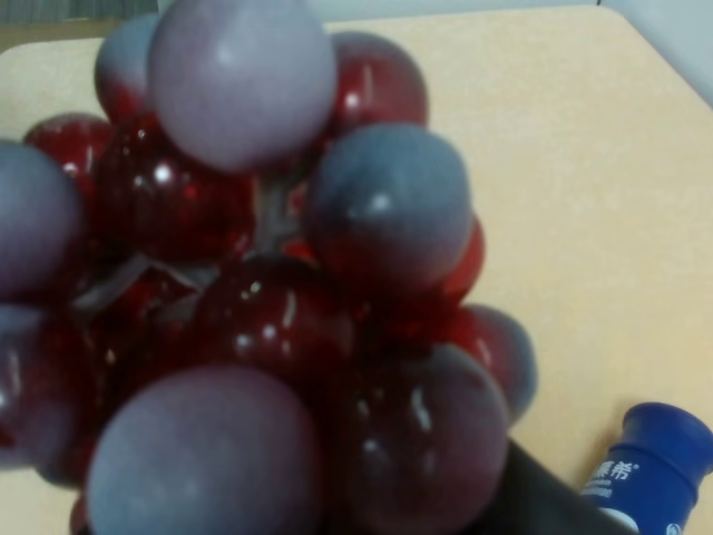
* **3D dist point <577, 86> to point <500, 246> (centimeters):** 18
* **point <685, 90> observed depth (centimeters):** 52
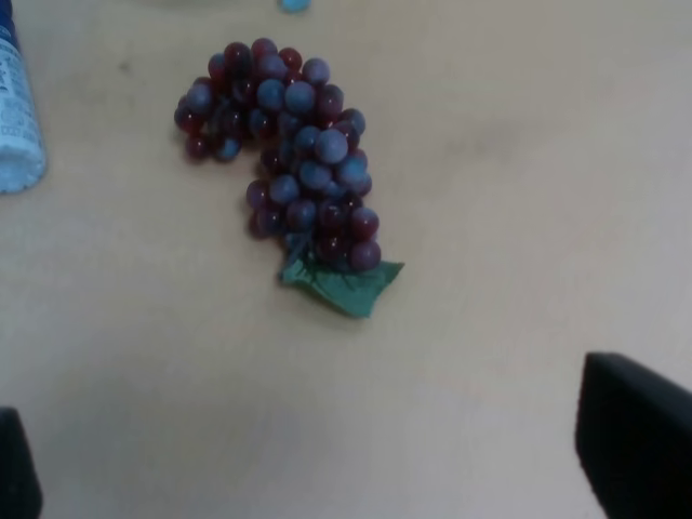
* **3D dist point <644, 38> to point <24, 146> (centimeters):** 44
* **point <154, 361> observed depth (centimeters):** 39
